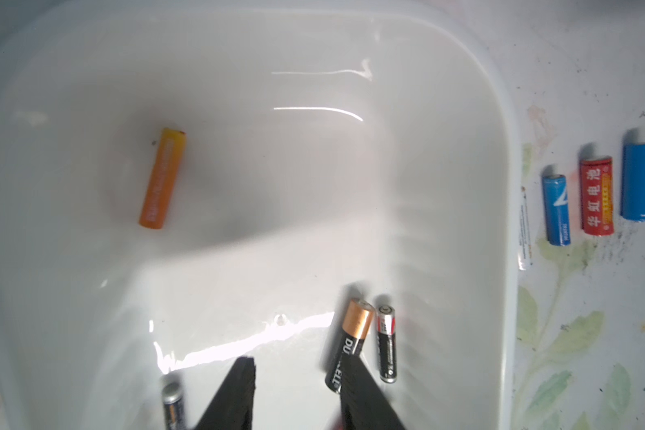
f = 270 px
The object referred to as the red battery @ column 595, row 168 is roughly 4.7 cm long.
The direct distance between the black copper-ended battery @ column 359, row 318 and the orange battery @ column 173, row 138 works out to 12.9 cm.
